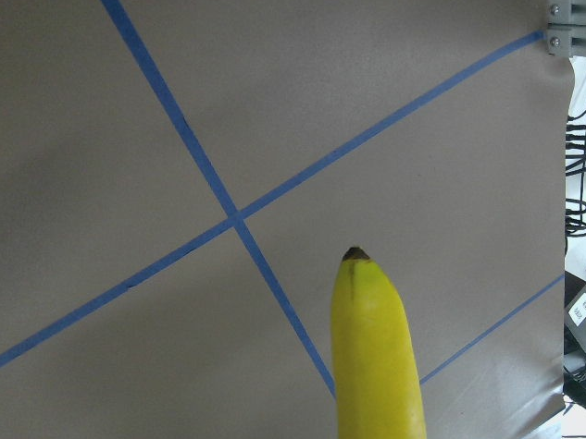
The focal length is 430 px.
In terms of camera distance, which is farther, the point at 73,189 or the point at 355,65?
the point at 355,65

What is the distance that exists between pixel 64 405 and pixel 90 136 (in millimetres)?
239

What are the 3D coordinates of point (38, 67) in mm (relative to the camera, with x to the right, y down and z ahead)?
(-157, -94, 265)

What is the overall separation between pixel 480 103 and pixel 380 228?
16.3 cm

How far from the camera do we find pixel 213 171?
0.343 m

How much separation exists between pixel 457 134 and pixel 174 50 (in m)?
0.293

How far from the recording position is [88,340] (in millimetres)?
357

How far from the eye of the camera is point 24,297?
319 millimetres

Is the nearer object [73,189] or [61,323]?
[73,189]

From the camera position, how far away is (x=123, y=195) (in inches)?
12.60

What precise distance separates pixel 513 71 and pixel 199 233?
0.355 metres

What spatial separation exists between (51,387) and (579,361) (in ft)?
3.627

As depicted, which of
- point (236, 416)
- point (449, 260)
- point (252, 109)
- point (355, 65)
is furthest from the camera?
point (449, 260)

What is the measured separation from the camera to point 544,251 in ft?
2.006

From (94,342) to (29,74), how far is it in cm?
21.5

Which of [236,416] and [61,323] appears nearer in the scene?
[61,323]

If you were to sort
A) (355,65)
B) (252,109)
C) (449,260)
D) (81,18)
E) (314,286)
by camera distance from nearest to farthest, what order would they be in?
(81,18) < (252,109) < (355,65) < (314,286) < (449,260)

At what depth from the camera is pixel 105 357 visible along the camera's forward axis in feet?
1.215

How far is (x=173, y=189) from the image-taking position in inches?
13.21

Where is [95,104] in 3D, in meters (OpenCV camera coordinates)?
(-0.132, -0.077, 0.288)

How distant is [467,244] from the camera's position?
527mm

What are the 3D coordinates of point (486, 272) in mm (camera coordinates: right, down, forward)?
(257, 70, 569)

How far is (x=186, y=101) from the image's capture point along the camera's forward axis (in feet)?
1.024
